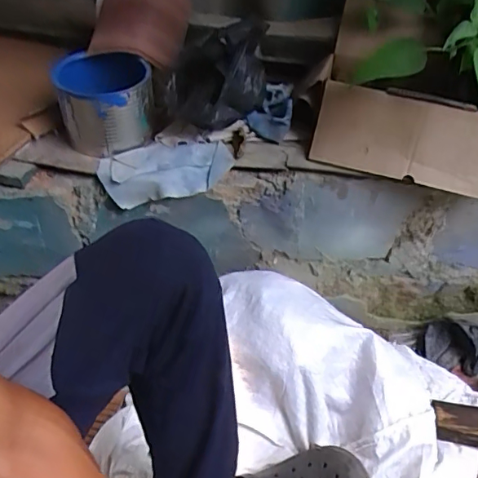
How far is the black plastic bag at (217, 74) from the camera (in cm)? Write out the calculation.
Edges: (216, 29), (216, 129)
Physical size ≈ 16.5 cm
Apparent size = 129 − 29 = 100 px
Focal length ≈ 490 px
Depth = focal length × physical size / apparent size = 490 × 16.5 / 100 = 80.8 cm
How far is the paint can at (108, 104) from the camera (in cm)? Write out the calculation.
Edges: (102, 53), (102, 158)
Physical size ≈ 17.6 cm
Apparent size = 158 − 53 = 105 px
Depth = focal length × physical size / apparent size = 490 × 17.6 / 105 = 82.1 cm
